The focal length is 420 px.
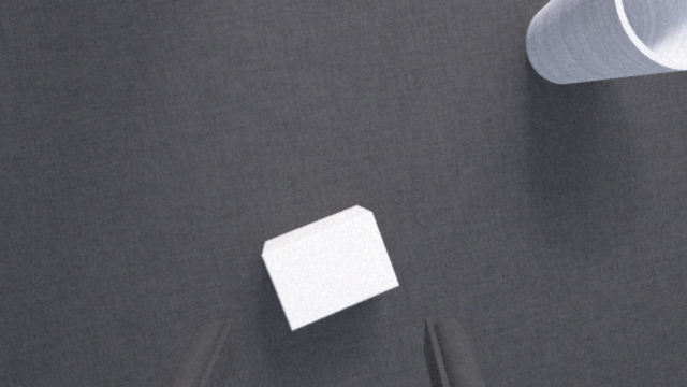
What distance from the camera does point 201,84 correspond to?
238 millimetres

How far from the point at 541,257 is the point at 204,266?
8.37 inches

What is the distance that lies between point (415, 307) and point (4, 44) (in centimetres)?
27.4

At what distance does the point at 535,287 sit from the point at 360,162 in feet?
0.466

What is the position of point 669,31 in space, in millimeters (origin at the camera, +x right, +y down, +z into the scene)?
(175, -87, 225)

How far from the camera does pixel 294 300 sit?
20.8cm

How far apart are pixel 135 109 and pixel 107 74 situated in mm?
23

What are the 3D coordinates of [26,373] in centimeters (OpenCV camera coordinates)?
(-17.6, 10.0, 23.2)

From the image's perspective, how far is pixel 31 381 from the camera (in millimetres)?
233

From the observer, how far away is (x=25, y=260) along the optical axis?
0.752 ft

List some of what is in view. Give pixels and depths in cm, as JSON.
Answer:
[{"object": "cup", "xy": [608, 39], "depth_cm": 19.5}, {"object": "block", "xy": [329, 266], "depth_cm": 21.0}]

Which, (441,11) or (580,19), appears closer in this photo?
(580,19)

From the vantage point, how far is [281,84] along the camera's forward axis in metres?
0.244

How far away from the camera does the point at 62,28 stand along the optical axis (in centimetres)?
22.6

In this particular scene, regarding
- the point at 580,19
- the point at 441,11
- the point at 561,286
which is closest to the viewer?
the point at 580,19

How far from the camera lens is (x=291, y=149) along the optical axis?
0.247 meters

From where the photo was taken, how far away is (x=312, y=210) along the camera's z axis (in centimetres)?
25.1

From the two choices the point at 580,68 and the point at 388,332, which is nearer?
the point at 580,68
